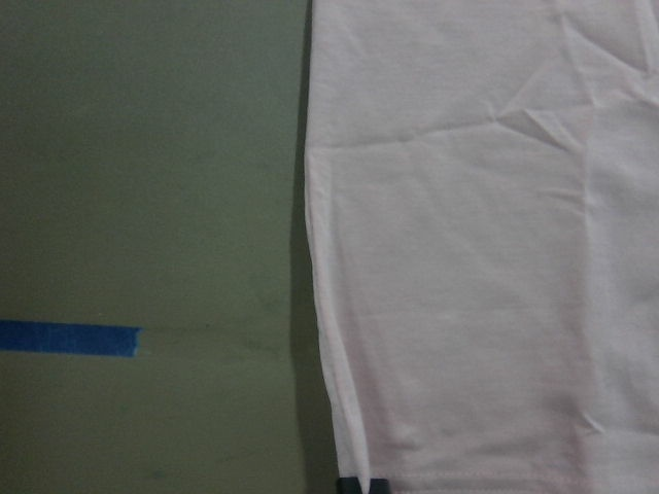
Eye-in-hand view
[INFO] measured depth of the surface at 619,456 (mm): 187
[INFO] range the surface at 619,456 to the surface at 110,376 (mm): 196
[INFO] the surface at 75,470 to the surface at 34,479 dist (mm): 14
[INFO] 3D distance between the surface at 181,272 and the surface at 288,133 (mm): 65
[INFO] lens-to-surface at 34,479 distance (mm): 166
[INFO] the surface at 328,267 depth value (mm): 178
